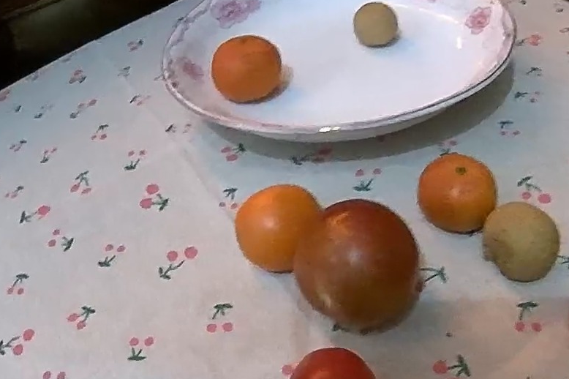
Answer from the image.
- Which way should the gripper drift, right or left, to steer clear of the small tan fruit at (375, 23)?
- Left.
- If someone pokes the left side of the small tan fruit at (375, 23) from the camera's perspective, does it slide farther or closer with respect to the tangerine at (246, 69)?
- Farther.
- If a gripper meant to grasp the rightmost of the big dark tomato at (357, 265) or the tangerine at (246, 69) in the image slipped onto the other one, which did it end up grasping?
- The tangerine.
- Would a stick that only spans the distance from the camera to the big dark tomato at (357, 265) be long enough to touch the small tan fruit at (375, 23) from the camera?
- No.
